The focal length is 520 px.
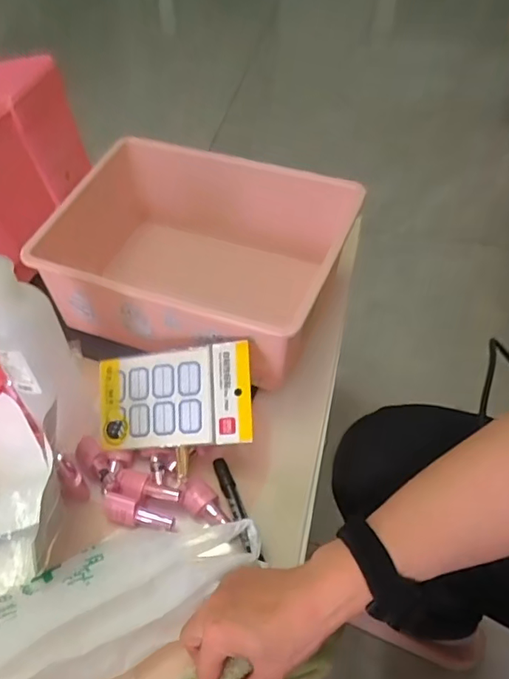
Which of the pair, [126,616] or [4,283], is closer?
[126,616]

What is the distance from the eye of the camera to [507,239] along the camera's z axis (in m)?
1.406

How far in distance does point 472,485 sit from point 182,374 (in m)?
0.291

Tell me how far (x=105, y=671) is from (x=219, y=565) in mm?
126

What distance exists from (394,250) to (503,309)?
286mm

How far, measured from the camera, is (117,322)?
599 millimetres

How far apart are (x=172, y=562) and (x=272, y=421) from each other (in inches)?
8.06

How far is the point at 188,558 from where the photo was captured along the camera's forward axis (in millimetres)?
416

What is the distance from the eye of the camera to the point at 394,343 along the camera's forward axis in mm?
1251

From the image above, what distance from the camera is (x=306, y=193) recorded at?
2.170 ft

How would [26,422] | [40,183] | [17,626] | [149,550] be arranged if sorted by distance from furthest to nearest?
[40,183]
[26,422]
[149,550]
[17,626]

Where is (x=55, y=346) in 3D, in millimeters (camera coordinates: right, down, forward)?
(-180, 9, 469)

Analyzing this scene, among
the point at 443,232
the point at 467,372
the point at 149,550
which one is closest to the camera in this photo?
the point at 149,550

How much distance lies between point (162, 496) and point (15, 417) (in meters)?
0.176

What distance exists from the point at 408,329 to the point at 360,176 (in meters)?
0.938

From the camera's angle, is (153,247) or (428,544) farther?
(153,247)

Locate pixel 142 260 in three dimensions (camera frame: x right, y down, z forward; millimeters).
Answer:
(-161, -102, 767)

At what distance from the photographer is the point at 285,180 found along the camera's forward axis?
65.8 cm

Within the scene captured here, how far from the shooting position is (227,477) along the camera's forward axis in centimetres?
50.1

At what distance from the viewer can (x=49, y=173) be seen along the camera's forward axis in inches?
28.45

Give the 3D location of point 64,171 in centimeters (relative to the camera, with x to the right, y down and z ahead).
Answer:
(-25.4, -21.0, 74.3)

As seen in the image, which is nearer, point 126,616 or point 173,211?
point 126,616

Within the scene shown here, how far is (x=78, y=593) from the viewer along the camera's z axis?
380mm
